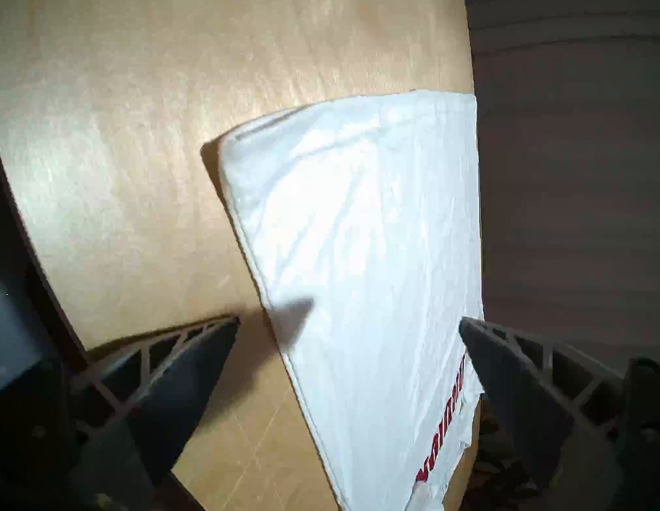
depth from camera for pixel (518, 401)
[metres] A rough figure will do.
0.07
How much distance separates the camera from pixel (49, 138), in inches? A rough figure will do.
3
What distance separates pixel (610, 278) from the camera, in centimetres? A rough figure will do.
91
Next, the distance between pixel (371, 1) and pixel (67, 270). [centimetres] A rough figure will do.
23
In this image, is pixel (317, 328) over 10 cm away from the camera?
yes
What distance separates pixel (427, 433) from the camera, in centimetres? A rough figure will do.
36
